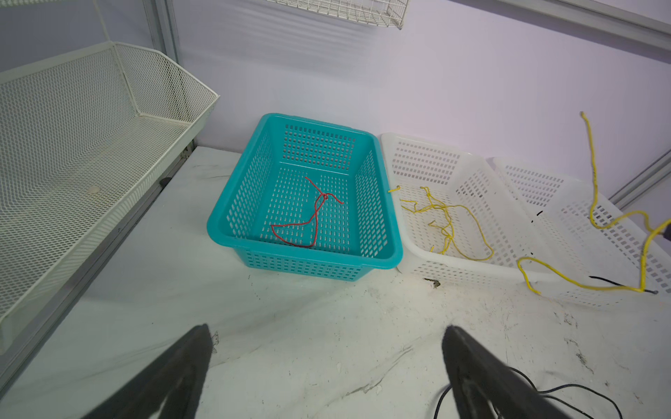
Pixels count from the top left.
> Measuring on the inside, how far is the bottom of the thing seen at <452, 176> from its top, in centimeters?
9.7
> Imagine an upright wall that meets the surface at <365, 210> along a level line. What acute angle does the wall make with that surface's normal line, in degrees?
78
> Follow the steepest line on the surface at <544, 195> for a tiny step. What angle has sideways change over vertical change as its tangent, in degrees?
14
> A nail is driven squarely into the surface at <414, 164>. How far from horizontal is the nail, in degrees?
12
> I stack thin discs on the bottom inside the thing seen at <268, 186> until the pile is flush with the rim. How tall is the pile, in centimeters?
10.2
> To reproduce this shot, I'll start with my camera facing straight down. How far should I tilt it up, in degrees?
47
